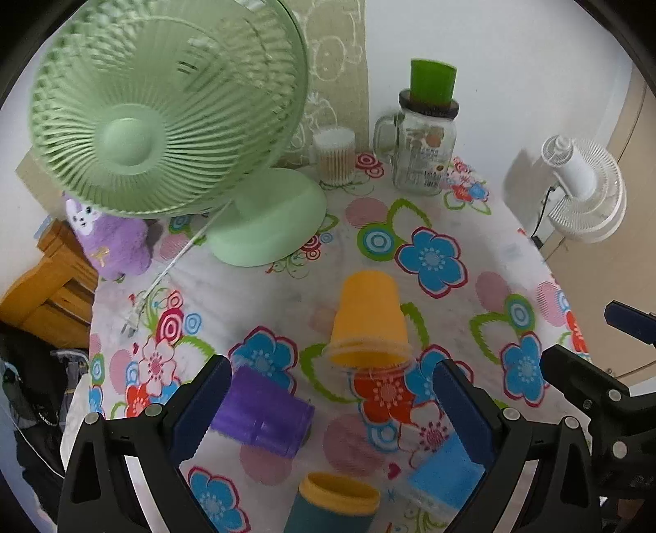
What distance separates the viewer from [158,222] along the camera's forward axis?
36.3 cm

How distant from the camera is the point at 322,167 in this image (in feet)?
1.08

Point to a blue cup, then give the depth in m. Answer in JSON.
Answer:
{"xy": [438, 471], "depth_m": 0.139}

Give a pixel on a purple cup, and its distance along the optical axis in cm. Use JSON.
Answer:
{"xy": [262, 414], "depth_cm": 16.6}

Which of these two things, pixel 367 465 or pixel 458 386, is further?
pixel 367 465

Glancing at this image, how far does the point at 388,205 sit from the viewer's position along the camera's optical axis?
0.32 metres

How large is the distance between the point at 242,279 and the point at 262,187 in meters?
0.14

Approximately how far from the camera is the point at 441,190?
12.43 inches

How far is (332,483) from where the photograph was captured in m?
0.16

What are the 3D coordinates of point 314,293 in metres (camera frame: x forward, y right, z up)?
(0.271, -0.017, -0.008)

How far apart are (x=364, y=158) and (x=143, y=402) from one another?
18.99 inches

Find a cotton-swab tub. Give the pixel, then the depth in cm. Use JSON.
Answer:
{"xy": [334, 156], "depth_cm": 30.3}

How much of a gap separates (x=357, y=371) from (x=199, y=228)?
30.0 cm

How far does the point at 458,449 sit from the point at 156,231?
0.50m

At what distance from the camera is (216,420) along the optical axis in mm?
157

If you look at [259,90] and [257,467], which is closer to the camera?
[259,90]

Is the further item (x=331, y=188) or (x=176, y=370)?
(x=331, y=188)

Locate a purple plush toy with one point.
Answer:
(110, 238)

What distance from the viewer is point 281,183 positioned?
1.078ft

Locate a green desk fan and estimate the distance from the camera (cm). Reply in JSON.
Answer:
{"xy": [163, 122], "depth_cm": 9.1}

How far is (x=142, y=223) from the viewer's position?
283 millimetres

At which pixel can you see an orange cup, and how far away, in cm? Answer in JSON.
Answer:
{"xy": [369, 320], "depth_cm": 18.6}

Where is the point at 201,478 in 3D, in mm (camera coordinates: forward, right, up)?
(183, -137, -205)
